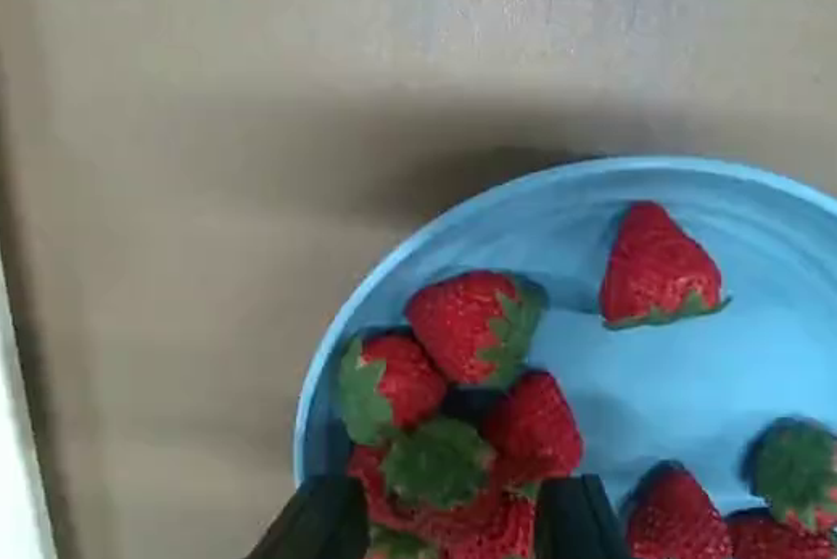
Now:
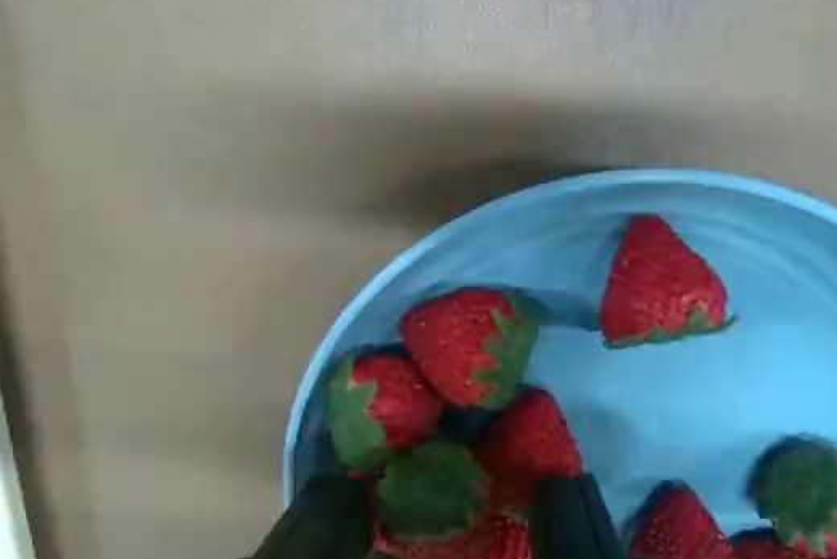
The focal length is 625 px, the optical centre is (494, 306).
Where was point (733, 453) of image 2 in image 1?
[727, 434]
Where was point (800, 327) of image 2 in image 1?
[793, 312]
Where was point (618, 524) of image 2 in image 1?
[616, 503]
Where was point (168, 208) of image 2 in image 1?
[182, 195]
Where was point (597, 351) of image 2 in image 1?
[598, 333]
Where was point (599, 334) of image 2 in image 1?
[599, 316]
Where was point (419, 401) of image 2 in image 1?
[424, 381]
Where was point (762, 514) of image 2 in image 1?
[755, 493]
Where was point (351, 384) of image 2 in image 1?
[360, 363]
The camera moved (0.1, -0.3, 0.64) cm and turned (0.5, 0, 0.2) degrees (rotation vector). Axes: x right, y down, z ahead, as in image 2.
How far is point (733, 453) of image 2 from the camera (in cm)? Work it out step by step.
Same point in image 1: (727, 434)
Lens distortion: small
Without the rotation = (727, 434) rotated by (-0.5, 0, -0.2) degrees = (728, 439)
Disparity in y = 439 - 453 = -14 px
Pixels from centre = 439 - 306 = 133 px
Depth = (focal length * move down - pixels from centre * move ahead) / disparity = (625 * (-0.3) - 133 * 0.64) / (-14) = (-187.5 - 85.12) / (-14) = -272.62 / (-14) = 19.5 cm
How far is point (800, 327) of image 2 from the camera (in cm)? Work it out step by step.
Same point in image 1: (793, 312)
Lens distortion: small
Without the rotation = (793, 312) rotated by (-0.5, 0, -0.2) degrees = (793, 316)
Disparity in y = 316 - 327 = -11 px
Pixels from centre = 316 - 306 = 10 px
Depth = (focal length * move down - pixels from centre * move ahead) / disparity = (625 * (-0.3) - 10 * 0.64) / (-11) = (-187.5 - 6.4) / (-11) = -193.9 / (-11) = 17.6 cm
